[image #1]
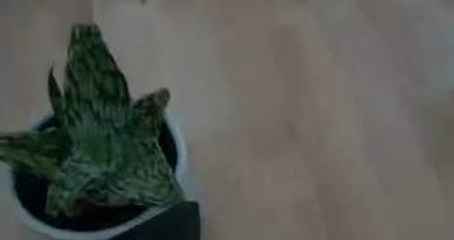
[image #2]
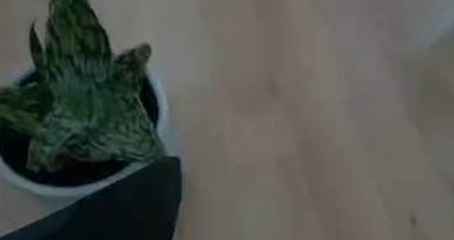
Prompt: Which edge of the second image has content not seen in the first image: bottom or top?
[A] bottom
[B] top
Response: [A] bottom

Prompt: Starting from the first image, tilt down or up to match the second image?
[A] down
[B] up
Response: [A] down

